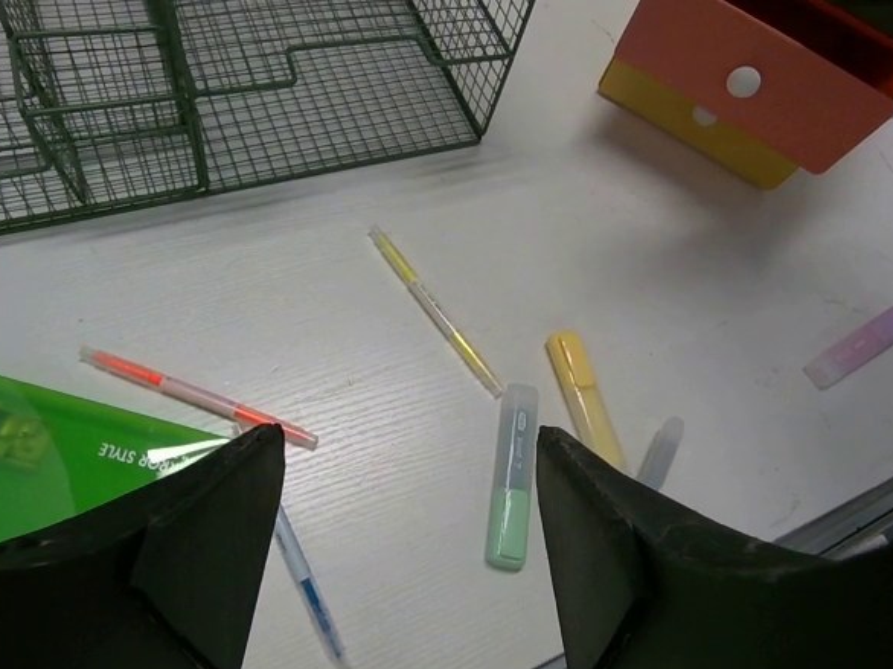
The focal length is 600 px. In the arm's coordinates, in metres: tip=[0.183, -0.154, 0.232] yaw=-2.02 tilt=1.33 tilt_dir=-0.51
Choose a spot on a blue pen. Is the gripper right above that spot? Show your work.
Blue pen: pixel (307, 587)
Spot straight below the gripper: (334, 559)
Gap right in the image ≈ -0.015 m
Gap up in the image ≈ -0.016 m
Image right, in the arm's axes = (cos(yaw), sin(yaw)) = (cos(-2.02), sin(-2.02)) = (-0.434, -0.901)
Image up, in the arm's axes = (-sin(yaw), cos(yaw)) = (0.901, -0.434)
Move = gap right * image right + gap up * image up = -0.015 * (-0.434, -0.901) + (-0.016) * (0.901, -0.434) = (-0.008, 0.020) m
Target = tip + move = (0.183, -0.154) + (-0.008, 0.020) = (0.175, -0.134) m
Length of the move = sqrt((-0.008)^2 + 0.020^2) = 0.022 m
Lined up (within 0.02 m)? 0.022 >= 0.02, so no
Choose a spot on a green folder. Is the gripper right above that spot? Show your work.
Green folder: pixel (44, 488)
Spot straight below the gripper: (334, 559)
Gap right in the image ≈ -0.160 m
Gap up in the image ≈ 0.030 m
Image right, in the arm's axes = (cos(yaw), sin(yaw)) = (cos(-2.02), sin(-2.02)) = (-0.434, -0.901)
Image up, in the arm's axes = (-sin(yaw), cos(yaw)) = (0.901, -0.434)
Move = gap right * image right + gap up * image up = -0.160 * (-0.434, -0.901) + 0.030 * (0.901, -0.434) = (0.096, 0.131) m
Target = tip + move = (0.183, -0.154) + (0.096, 0.131) = (0.279, -0.023) m
Length of the move = sqrt(0.096^2 + 0.131^2) = 0.162 m
Lined up (within 0.02 m)? 0.162 >= 0.02, so no
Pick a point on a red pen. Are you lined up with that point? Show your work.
Red pen: pixel (197, 396)
Spot straight below the gripper: (334, 559)
Gap right in the image ≈ -0.091 m
Gap up in the image ≈ 0.092 m
Image right, in the arm's axes = (cos(yaw), sin(yaw)) = (cos(-2.02), sin(-2.02)) = (-0.434, -0.901)
Image up, in the arm's axes = (-sin(yaw), cos(yaw)) = (0.901, -0.434)
Move = gap right * image right + gap up * image up = -0.091 * (-0.434, -0.901) + 0.092 * (0.901, -0.434) = (0.122, 0.042) m
Target = tip + move = (0.183, -0.154) + (0.122, 0.042) = (0.305, -0.112) m
Length of the move = sqrt(0.122^2 + 0.042^2) = 0.129 m
Lined up (within 0.02 m)? 0.129 >= 0.02, so no
